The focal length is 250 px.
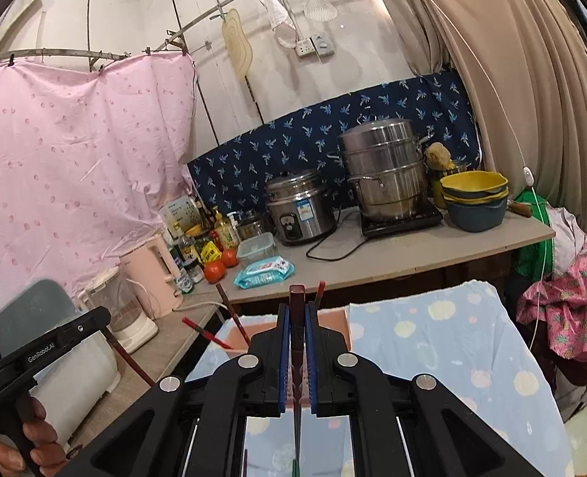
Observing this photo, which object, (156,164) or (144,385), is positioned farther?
(156,164)

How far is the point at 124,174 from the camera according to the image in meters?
0.889

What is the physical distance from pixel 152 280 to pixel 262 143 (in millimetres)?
783

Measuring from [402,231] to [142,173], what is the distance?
110.7cm

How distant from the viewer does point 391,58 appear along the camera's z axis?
0.943 meters

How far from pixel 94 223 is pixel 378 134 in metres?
0.996

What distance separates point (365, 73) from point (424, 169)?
25.03 inches

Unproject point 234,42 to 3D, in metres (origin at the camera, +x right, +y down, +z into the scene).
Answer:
(-0.269, -0.884, 0.865)

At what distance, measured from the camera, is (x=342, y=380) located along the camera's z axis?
6.8 centimetres

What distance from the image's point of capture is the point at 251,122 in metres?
1.220

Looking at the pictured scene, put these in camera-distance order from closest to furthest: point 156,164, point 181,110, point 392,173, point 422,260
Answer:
point 422,260
point 392,173
point 156,164
point 181,110

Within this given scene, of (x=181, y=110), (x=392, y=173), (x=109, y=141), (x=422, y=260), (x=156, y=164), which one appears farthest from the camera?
(x=181, y=110)

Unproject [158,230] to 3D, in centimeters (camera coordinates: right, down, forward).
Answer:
(-62.6, -4.4, 106.4)

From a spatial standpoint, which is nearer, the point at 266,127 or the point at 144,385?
the point at 144,385

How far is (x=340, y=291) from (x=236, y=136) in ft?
3.285

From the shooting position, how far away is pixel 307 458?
25.8 centimetres

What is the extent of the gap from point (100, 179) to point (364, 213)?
39.66 inches

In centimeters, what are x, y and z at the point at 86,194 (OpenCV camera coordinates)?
(-73.5, -16.4, 66.9)

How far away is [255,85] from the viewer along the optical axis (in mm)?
1137

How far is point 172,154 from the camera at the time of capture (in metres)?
1.116

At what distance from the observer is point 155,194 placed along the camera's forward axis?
3.512 feet

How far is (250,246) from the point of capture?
38.19 inches
